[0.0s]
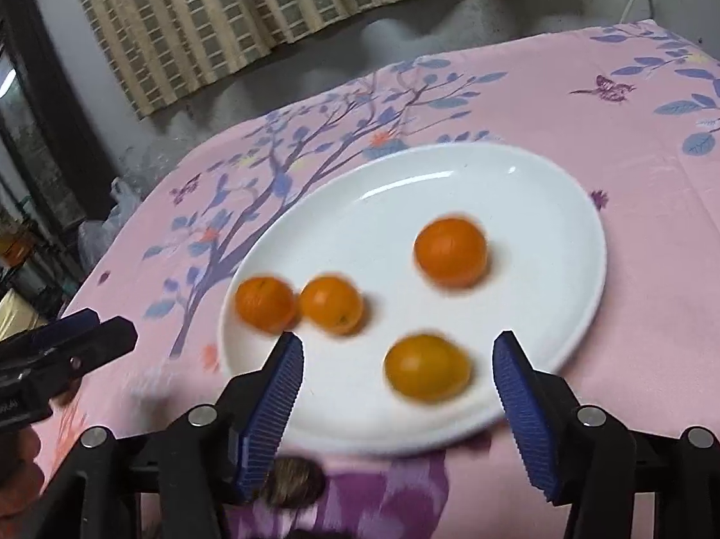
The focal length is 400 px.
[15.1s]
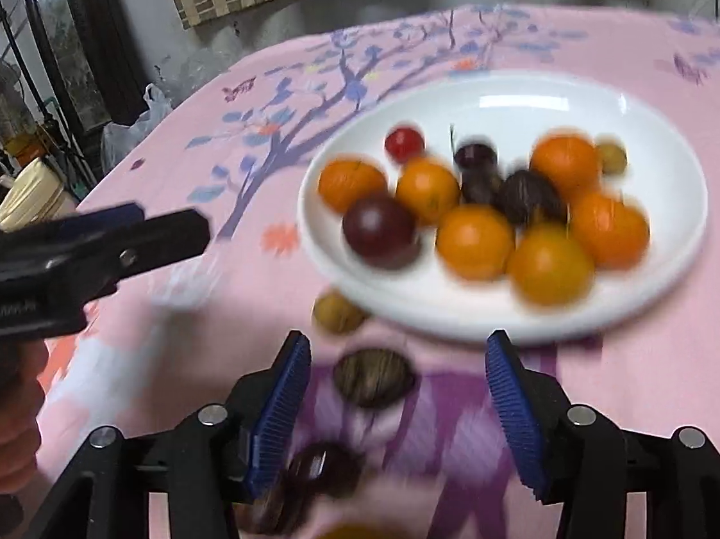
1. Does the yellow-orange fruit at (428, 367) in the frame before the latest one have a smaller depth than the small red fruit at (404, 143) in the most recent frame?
Yes.
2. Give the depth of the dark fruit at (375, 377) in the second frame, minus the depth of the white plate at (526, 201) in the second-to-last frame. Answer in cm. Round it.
-10 cm.
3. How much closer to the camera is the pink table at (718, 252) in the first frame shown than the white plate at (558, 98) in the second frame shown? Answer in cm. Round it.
11 cm.
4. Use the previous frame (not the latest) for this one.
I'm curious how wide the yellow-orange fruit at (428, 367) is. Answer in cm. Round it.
4 cm.
